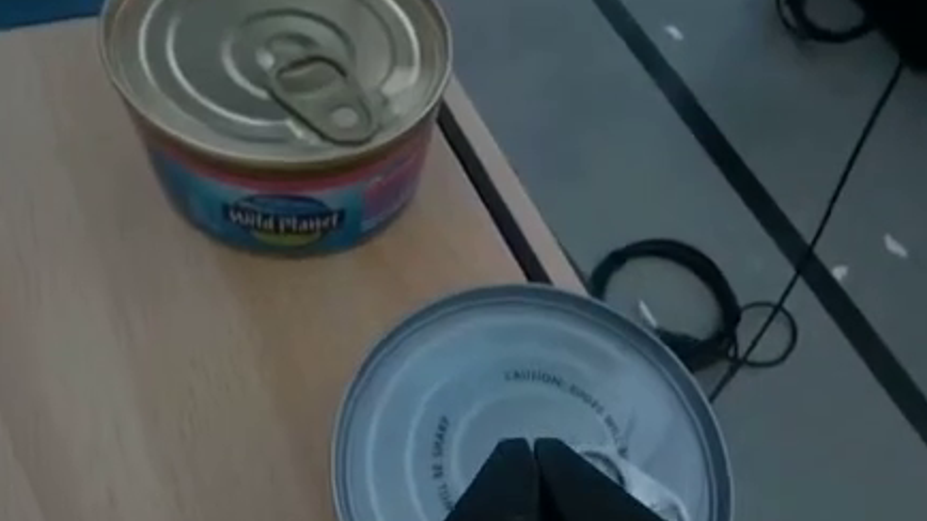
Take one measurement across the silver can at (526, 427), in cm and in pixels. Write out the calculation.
Real size ≈ 8.4 cm
Edge pixels: (334, 441), (711, 415)
Size in pixels = √((711 − 334)² + (441 − 415)²) = 378 px
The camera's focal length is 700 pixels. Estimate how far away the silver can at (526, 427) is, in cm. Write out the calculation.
Depth = focal length × real size ÷ size in pixels = 700 × 8.4 ÷ 378 = 15.6 cm
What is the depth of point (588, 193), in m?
1.343
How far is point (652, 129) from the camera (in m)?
1.448
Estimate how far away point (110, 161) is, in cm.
20.2
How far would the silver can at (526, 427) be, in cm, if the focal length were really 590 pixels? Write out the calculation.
Depth = focal length × real size ÷ size in pixels = 590 × 8.4 ÷ 378 = 13.1 cm
